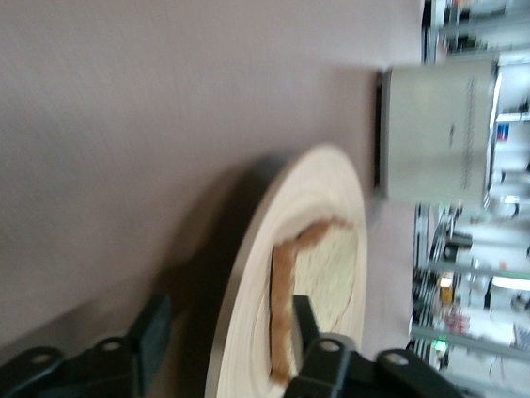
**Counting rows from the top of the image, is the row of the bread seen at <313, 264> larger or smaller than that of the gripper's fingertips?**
smaller

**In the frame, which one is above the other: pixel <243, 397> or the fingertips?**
the fingertips

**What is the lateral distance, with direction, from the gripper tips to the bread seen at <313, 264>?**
5.7 cm to the right

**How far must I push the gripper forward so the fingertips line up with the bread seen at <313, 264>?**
~11.6 cm

